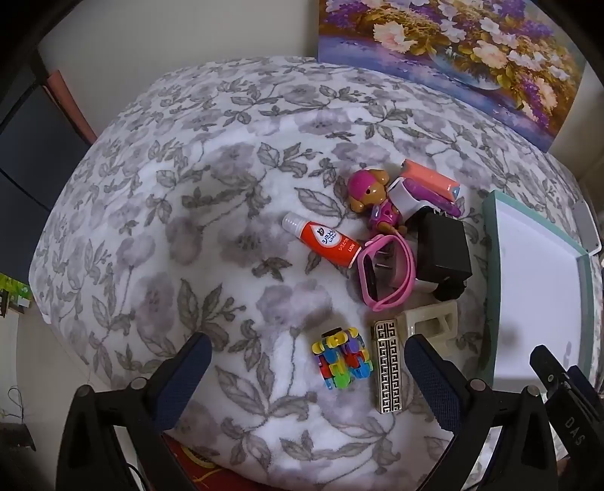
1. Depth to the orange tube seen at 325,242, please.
roughly 19.6 cm
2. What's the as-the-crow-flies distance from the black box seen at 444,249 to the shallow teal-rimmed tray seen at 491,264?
roughly 10.1 cm
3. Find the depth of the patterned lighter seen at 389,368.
roughly 16.4 cm
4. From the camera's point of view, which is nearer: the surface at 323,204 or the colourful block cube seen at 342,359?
the colourful block cube seen at 342,359
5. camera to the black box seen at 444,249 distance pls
roughly 15.3 cm
